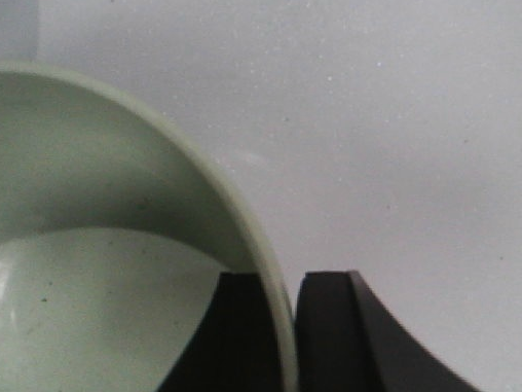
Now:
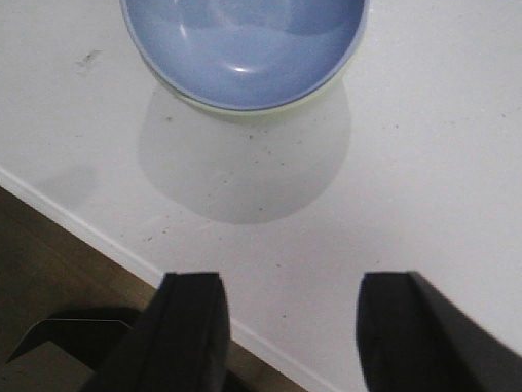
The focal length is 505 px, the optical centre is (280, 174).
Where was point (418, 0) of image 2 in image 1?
[431, 121]
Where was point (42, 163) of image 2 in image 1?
out of view
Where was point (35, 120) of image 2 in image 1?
out of view
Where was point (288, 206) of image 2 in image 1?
out of view
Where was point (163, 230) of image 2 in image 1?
out of view
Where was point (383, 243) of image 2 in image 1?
out of view
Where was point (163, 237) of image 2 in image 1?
out of view
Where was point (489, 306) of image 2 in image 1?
out of view
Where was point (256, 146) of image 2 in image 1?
out of view
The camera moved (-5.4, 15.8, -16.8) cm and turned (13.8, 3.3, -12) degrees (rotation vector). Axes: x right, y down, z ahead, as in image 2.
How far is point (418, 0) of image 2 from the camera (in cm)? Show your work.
Same point in image 1: (431, 121)
Lens distortion: small
Corrected for the turn = (431, 121) rotated by (-13.8, -3.3, 12) degrees = (396, 272)
Disparity in y = 272 - 0 = 272 px
Pixels from centre = 272 - 174 = 98 px
Depth = (focal length · move down - pixels from centre · move ahead) / disparity = (505 · 15.8 - 98 · (-16.8)) / 272 = (7979 - (-1646.4)) / 272 = 9625.4 / 272 = 35.4 cm
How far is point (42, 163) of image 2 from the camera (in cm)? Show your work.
Same point in image 1: out of view, so can't triangulate
Depth by eye ≈ 32.9 cm
